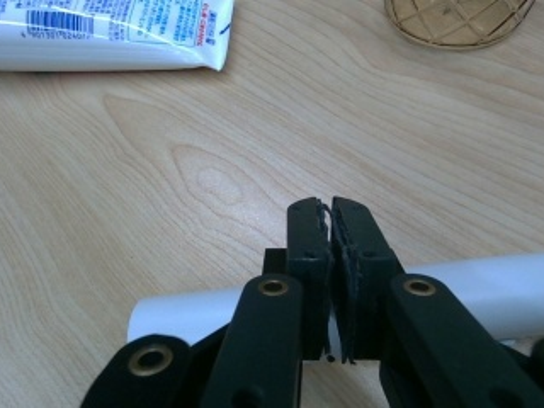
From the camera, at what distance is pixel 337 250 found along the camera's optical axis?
0.090 metres

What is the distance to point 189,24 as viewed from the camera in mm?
193

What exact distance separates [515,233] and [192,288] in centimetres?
11.8

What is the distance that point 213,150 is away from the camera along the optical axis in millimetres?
167

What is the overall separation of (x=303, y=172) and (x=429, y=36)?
9.3 cm

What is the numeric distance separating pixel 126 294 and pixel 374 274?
0.101 metres

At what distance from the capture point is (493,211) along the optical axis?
132 millimetres

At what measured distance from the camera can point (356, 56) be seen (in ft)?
0.594

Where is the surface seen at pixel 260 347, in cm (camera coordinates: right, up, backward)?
(-0.2, -2.2, -5.6)

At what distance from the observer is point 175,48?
18.2 centimetres

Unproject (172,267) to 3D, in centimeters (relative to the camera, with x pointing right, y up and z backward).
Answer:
(-3.8, -2.4, -14.2)

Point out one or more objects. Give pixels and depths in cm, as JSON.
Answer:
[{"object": "slim white cylindrical toothbrush handle", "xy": [531, 286], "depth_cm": 9.0}]

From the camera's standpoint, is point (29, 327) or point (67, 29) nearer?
point (29, 327)

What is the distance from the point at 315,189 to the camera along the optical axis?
0.149m

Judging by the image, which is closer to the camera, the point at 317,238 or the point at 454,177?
the point at 317,238

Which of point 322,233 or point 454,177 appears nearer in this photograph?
point 322,233

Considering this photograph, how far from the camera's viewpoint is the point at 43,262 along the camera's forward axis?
0.499ft

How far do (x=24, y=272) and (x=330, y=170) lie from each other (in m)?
0.129
